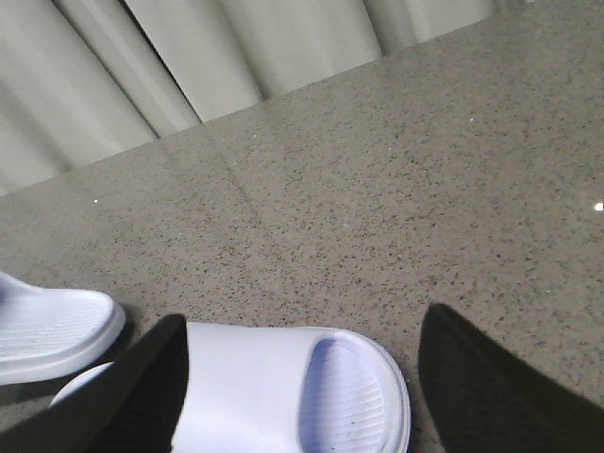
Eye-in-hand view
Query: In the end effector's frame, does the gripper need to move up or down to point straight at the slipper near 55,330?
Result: down
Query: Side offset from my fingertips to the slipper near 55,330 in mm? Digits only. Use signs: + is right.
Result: -192
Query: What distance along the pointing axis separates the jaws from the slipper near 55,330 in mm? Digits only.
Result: 211
